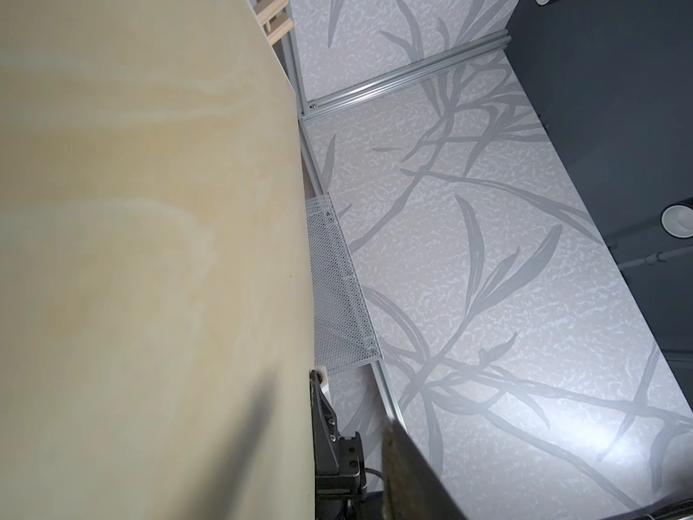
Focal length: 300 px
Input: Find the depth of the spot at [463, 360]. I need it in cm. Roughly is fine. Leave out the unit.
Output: 71
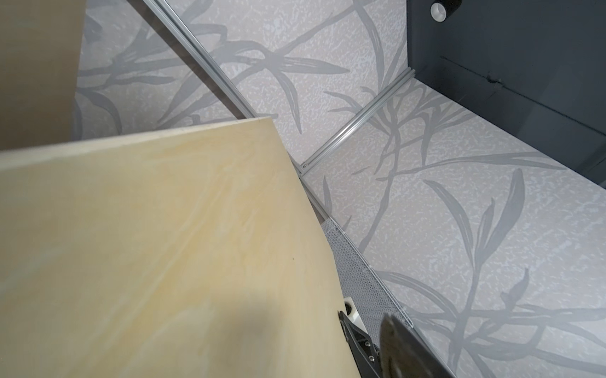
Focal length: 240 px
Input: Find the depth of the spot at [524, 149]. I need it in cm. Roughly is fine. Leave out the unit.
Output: 74
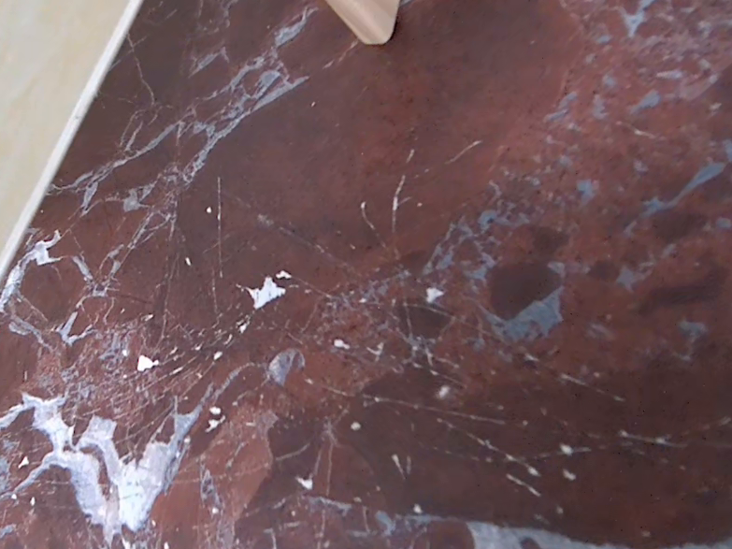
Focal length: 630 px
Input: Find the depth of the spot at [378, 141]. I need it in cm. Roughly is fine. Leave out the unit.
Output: 21
